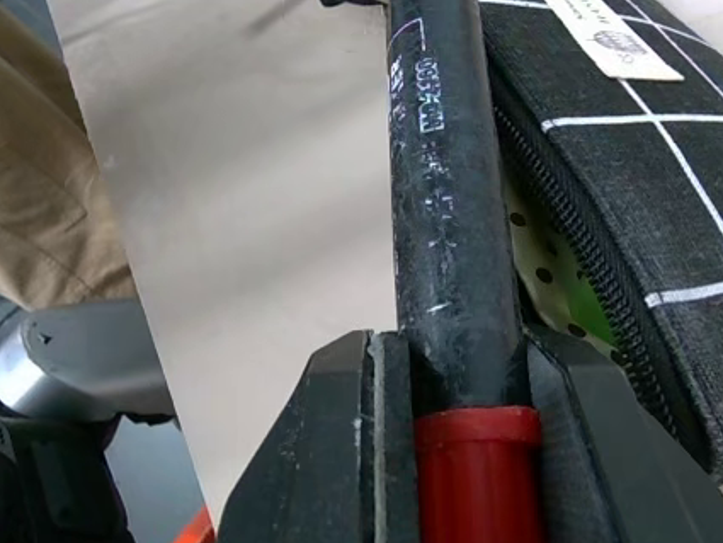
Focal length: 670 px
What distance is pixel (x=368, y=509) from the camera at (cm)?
roughly 6.1 centimeters
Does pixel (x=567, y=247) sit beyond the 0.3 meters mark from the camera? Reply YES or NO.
NO
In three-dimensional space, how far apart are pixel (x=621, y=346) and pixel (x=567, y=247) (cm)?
roughly 2.7 centimeters
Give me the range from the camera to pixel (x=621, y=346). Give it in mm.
roughly 120 millimeters
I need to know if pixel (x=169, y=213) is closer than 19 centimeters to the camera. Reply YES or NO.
NO
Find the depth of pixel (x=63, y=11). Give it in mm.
roughly 404 millimeters
